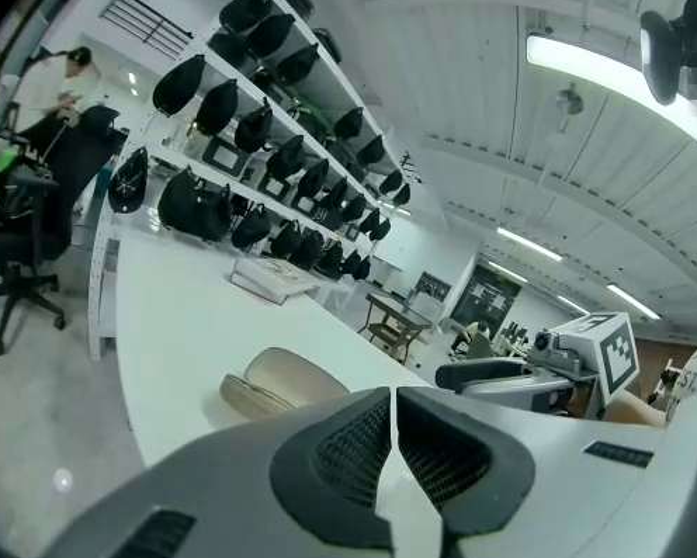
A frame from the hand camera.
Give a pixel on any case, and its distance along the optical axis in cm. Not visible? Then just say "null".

280,384, 29.8 centimetres

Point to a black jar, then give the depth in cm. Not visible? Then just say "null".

null

